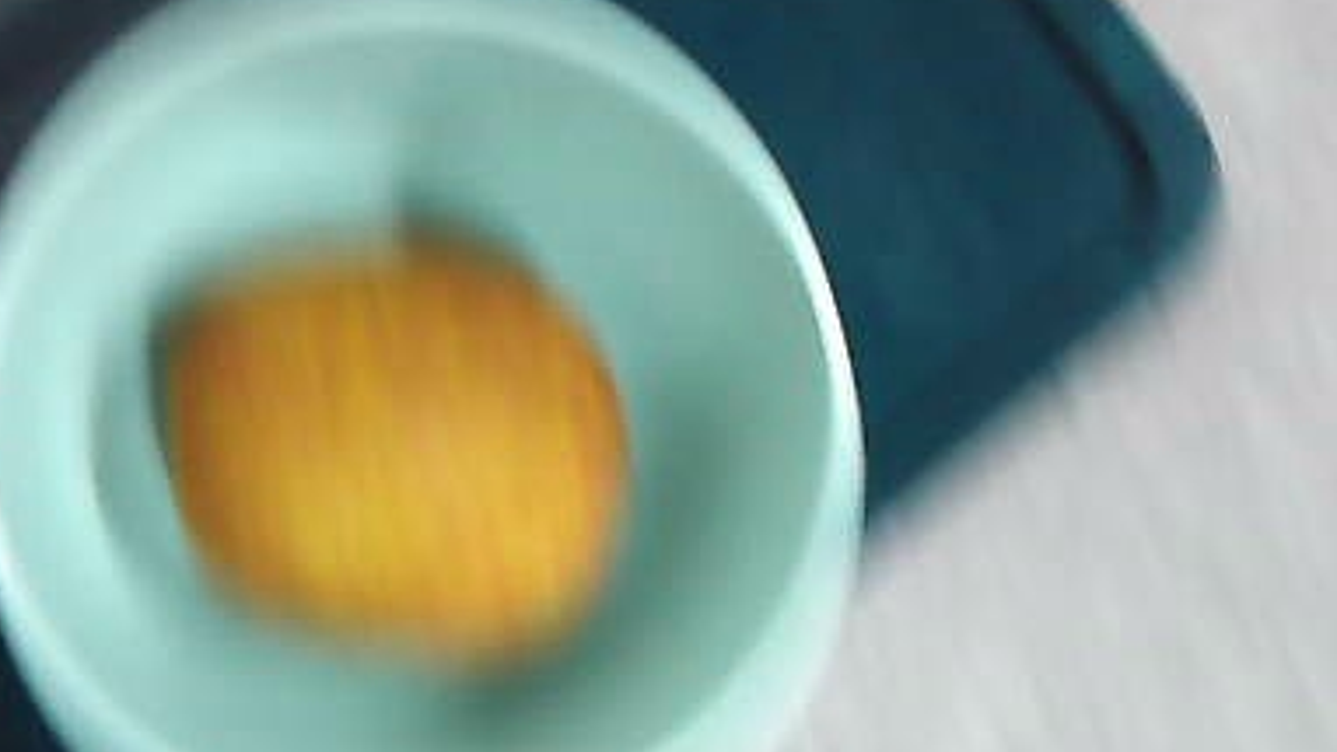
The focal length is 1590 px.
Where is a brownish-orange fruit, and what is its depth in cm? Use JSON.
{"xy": [400, 442], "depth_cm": 22.6}
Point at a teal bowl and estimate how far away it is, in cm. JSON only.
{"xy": [344, 89], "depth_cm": 24.0}
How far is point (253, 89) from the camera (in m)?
0.232
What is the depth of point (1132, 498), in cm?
29.1
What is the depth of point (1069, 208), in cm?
28.9
